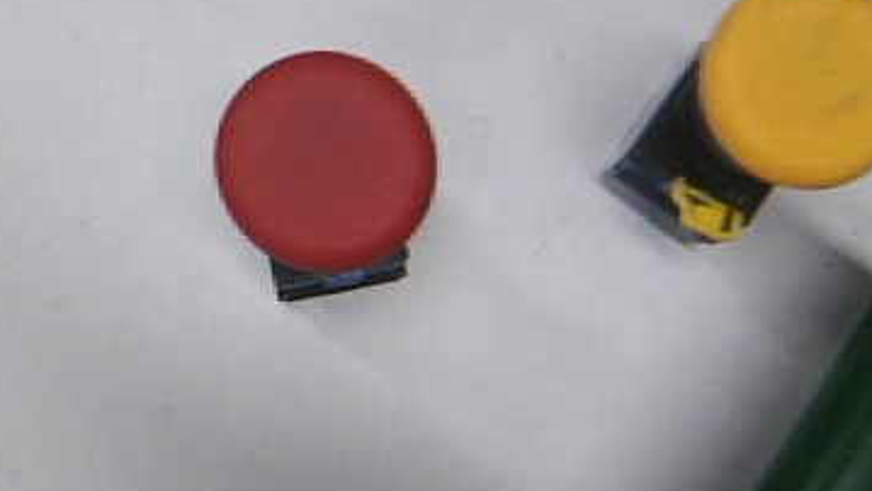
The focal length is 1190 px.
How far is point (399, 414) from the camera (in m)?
0.28
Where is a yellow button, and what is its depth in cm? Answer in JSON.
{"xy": [807, 59], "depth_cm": 21.6}
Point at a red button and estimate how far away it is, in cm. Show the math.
Location: (326, 156)
Opposite edges: (326, 52), (326, 271)
Apparent size = 271 - 52 = 219 px
Real size: about 3.8 cm
Depth = focal length * real size / apparent size = 1190 * 3.8 / 219 = 20.6 cm
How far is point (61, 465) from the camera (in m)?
0.27
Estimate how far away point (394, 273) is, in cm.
26.8
